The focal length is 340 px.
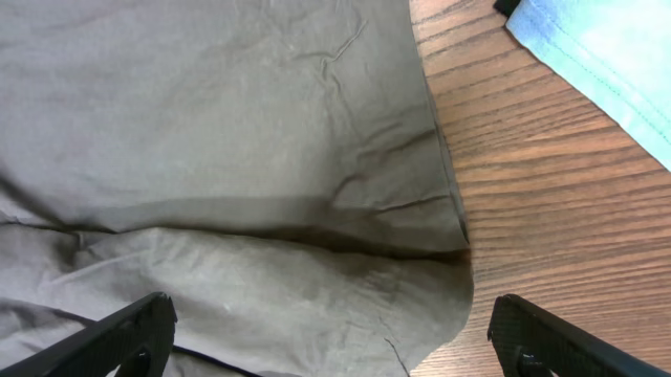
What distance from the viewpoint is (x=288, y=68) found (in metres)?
0.192

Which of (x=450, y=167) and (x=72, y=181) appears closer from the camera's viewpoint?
(x=450, y=167)

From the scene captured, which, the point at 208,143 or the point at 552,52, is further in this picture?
the point at 208,143

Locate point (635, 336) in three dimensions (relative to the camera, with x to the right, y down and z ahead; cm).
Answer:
(18.2, 9.0, 20.2)

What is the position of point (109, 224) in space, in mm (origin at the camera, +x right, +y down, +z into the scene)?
(-166, 28, 251)

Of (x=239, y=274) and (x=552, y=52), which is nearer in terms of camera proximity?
(x=552, y=52)

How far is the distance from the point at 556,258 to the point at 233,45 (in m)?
0.224

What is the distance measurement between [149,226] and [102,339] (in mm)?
197

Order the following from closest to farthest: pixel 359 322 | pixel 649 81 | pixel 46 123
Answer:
1. pixel 649 81
2. pixel 359 322
3. pixel 46 123

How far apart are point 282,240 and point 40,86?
0.630 ft

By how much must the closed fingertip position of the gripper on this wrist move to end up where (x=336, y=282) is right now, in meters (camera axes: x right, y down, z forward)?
(0.002, 0.022, 0.109)

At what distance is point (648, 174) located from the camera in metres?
0.175

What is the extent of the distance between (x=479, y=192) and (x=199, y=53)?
0.181m

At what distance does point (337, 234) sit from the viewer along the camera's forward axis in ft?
0.717

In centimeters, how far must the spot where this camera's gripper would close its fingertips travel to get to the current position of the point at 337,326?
12.9

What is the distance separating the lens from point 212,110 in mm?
208

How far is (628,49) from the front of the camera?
0.154 meters

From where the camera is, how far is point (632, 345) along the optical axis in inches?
8.05

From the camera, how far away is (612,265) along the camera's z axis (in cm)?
19.3

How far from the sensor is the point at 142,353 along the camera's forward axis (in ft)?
0.265

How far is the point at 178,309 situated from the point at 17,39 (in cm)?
20.6

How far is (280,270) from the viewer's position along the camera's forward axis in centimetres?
20.9

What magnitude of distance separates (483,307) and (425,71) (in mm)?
150

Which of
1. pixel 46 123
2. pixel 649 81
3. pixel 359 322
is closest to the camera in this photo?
pixel 649 81

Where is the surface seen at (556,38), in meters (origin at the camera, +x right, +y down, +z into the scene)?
(0.103, -0.069, 0.156)

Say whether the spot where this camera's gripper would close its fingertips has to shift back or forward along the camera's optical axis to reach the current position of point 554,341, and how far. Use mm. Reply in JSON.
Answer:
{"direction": "back", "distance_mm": 25}

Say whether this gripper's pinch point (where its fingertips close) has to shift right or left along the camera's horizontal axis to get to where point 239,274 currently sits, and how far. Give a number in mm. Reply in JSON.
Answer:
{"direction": "left", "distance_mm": 58}
